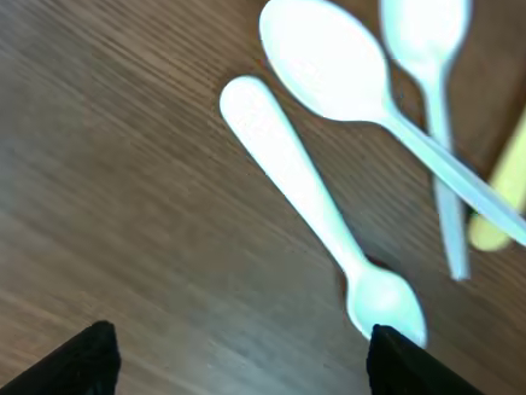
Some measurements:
### How much space is there between your fingertips and the white spoon @ 381,301?
The distance from the fingertips to the white spoon @ 381,301 is 12.4 cm.

